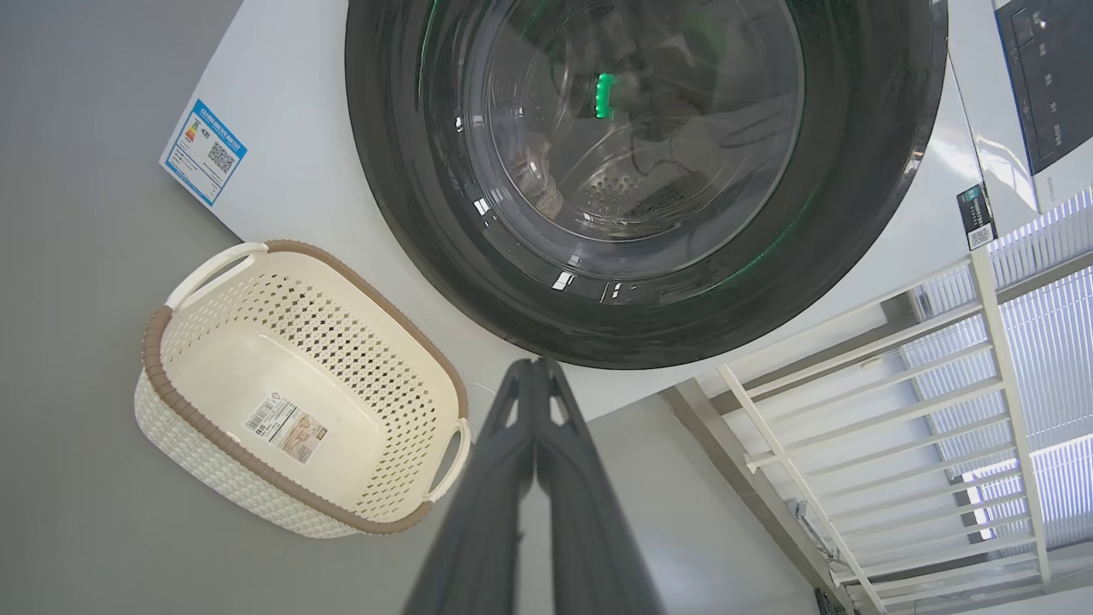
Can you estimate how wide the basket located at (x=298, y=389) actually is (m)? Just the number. 0.281
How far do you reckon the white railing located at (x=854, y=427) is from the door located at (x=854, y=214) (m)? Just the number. 1.574
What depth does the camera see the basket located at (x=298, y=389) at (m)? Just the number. 0.474
